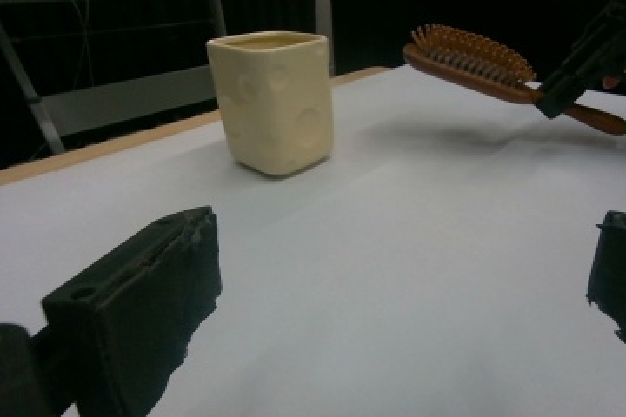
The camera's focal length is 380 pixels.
Does moving the hairbrush to the image centre require increasing its x-coordinate?
A) no
B) yes

A) no

Does the left side of the frame lie nearer to the hairbrush than the right side does?
A) no
B) yes

A) no

